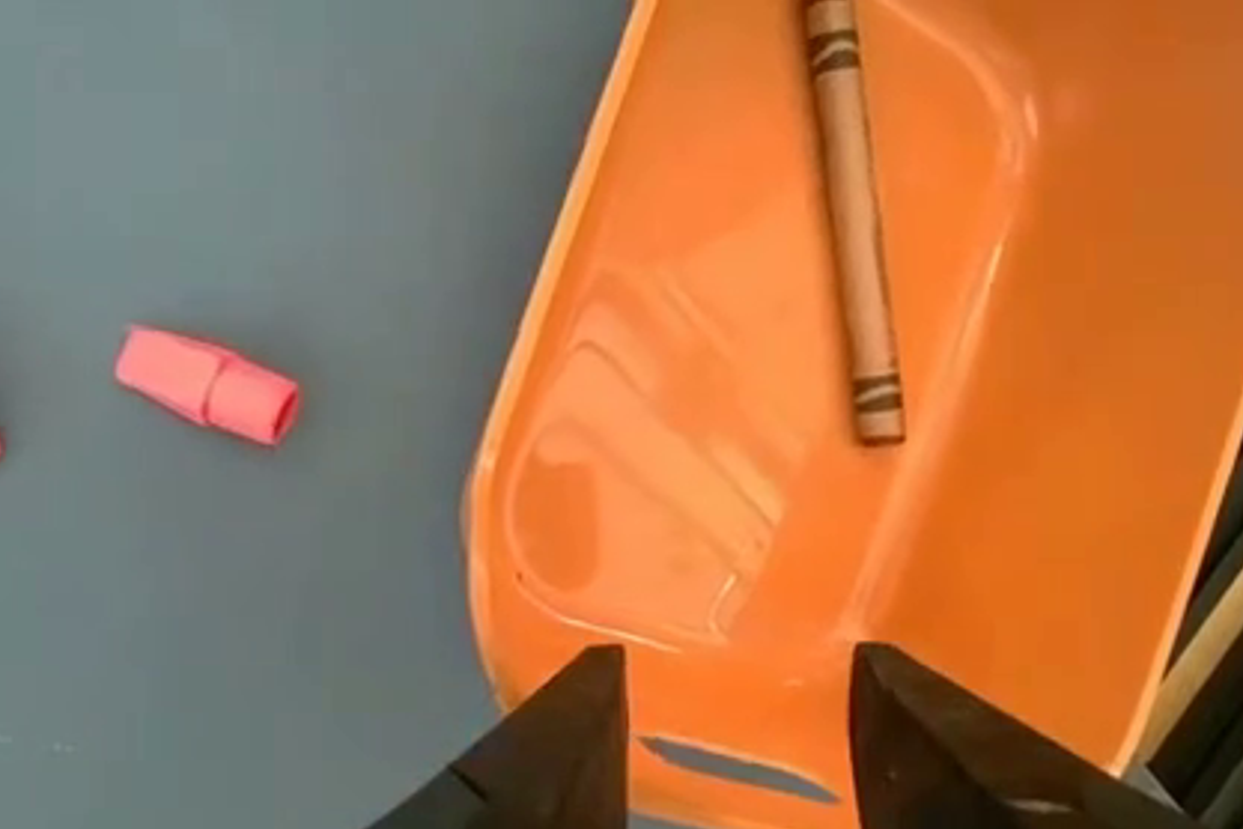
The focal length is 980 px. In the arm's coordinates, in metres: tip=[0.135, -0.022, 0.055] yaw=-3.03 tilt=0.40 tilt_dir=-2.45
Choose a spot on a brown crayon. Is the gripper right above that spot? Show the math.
Brown crayon: at (856, 260)
Where the gripper would land: (592, 581)
Error right in the image ≈ 0.050 m
Error up in the image ≈ 0.057 m
Image right, in the arm's axes = (cos(yaw), sin(yaw)) = (cos(-3.03), sin(-3.03)) = (-0.994, -0.111)
Image up, in the arm's axes = (-sin(yaw), cos(yaw)) = (0.111, -0.994)
Move = error right * image right + error up * image up = 0.050 * (-0.994, -0.111) + 0.057 * (0.111, -0.994) = (-0.043, -0.062) m
Goal = tip + move = (0.135, -0.022) + (-0.043, -0.062) = (0.092, -0.084) m
Distance to move = sqrt((-0.043)^2 + (-0.062)^2) = 0.075 m
Lined up (within 0.02 m)? 0.075 >= 0.02, so no
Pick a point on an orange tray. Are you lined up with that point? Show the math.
Orange tray: at (1104, 126)
Where the gripper would land: (592, 581)
Error right in the image ≈ 0.095 m
Error up in the image ≈ 0.081 m
Image right, in the arm's axes = (cos(yaw), sin(yaw)) = (cos(-3.03), sin(-3.03)) = (-0.994, -0.111)
Image up, in the arm's axes = (-sin(yaw), cos(yaw)) = (0.111, -0.994)
Move = error right * image right + error up * image up = 0.095 * (-0.994, -0.111) + 0.081 * (0.111, -0.994) = (-0.085, -0.091) m
Goal = tip + move = (0.135, -0.022) + (-0.085, -0.091) = (0.050, -0.113) m
Distance to move = sqrt((-0.085)^2 + (-0.091)^2) = 0.125 m
Lined up (within 0.02 m)? 0.125 >= 0.02, so no
